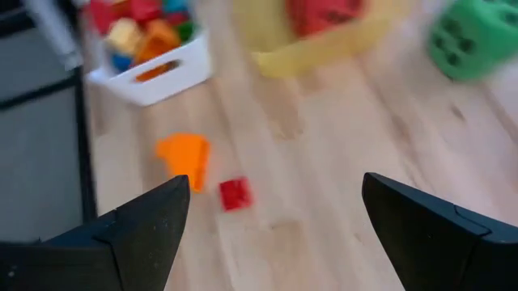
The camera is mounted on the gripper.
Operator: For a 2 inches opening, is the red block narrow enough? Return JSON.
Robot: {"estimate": true}
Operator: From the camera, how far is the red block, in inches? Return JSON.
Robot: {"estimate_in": 11}
